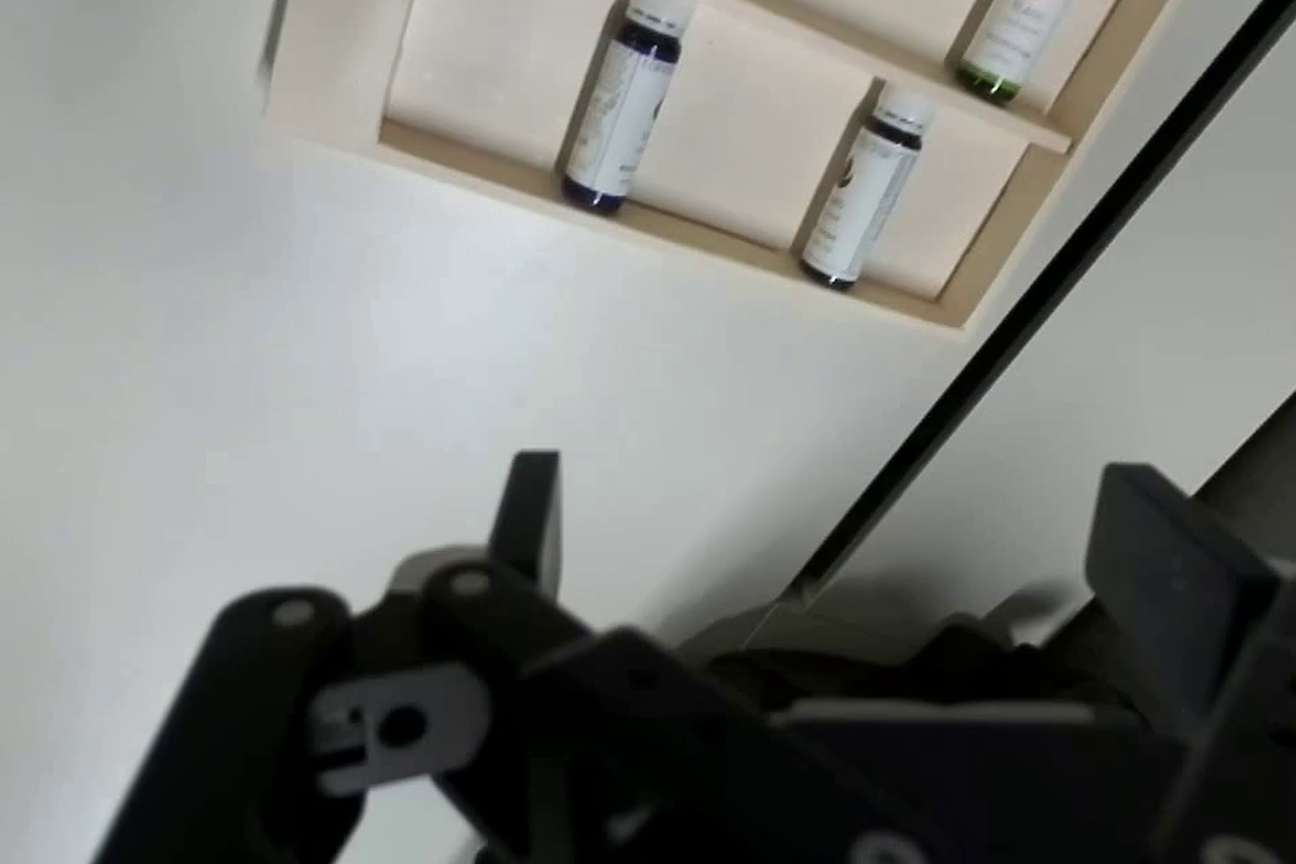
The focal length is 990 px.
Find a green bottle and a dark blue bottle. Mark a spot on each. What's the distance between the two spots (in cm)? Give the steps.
Green bottle: pixel (1026, 2), depth ≈ 34.7 cm
Dark blue bottle: pixel (625, 106), depth ≈ 34.1 cm
Difference across the image ≈ 14.5 cm
Depth difference = 34.7 − 34.1 = 0.6 cm
Straight-line distance = √(difference across the image² + depth difference²) = √(14.5² + 0.6²) = 14.5 cm
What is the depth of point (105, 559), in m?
0.42
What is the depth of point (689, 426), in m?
0.44
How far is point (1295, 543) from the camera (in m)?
0.49
